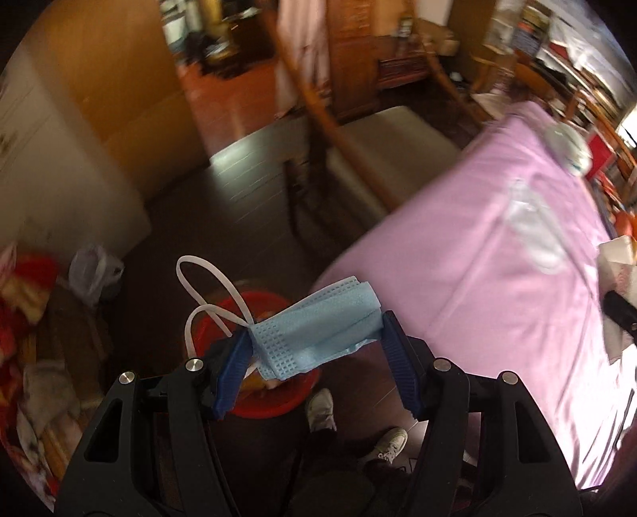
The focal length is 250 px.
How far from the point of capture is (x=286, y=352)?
101 mm

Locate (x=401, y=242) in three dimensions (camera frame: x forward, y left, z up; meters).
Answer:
(0.223, -0.079, 0.012)

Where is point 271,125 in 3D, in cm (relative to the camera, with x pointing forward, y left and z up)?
(147.2, 32.2, 87.2)

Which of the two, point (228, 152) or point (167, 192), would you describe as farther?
point (228, 152)

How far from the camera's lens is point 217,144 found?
158.8 cm

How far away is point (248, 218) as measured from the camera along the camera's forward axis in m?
1.141

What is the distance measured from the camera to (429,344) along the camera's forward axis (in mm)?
180

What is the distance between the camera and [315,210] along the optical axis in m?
0.768

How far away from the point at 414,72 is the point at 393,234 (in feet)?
6.386

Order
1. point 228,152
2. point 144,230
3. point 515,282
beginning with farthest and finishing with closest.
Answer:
point 228,152 > point 144,230 > point 515,282

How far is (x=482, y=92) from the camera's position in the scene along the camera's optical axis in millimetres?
1076

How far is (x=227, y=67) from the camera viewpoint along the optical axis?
2104 mm

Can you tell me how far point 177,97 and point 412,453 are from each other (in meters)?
2.022

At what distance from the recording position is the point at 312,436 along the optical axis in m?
0.636

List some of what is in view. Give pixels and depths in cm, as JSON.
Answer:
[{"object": "rolled blue face mask", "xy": [314, 331], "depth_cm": 10.5}]

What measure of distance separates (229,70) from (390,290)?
10.374ft

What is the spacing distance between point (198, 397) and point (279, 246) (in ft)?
3.371

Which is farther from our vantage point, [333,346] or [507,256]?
[507,256]
